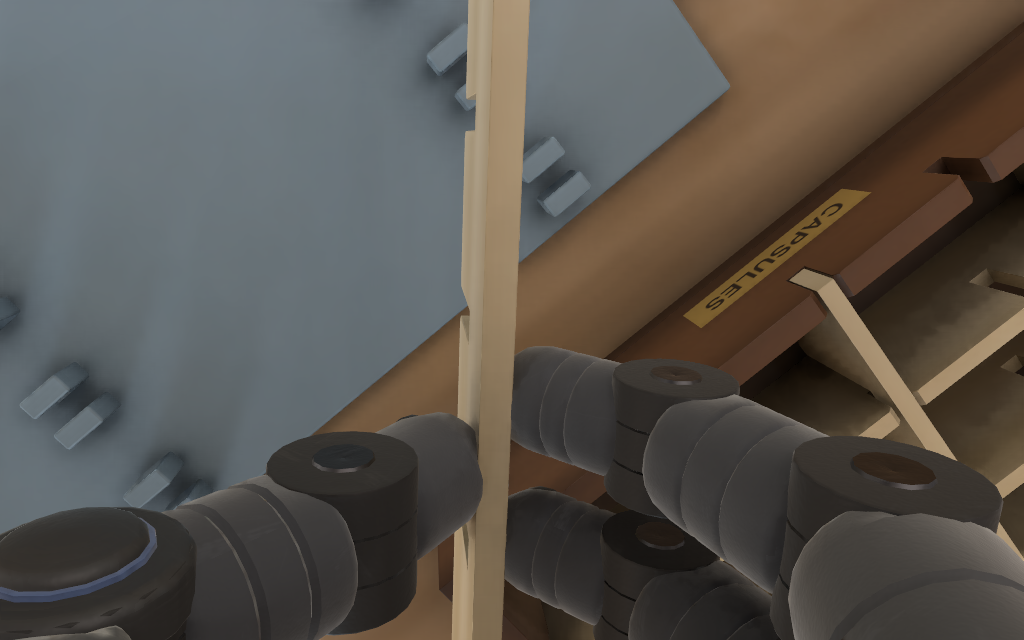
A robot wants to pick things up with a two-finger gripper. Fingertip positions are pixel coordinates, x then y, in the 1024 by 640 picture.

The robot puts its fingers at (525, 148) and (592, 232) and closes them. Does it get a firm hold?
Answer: Yes

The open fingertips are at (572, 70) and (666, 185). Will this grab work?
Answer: No

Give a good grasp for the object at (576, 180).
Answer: [[531, 157], [586, 223]]

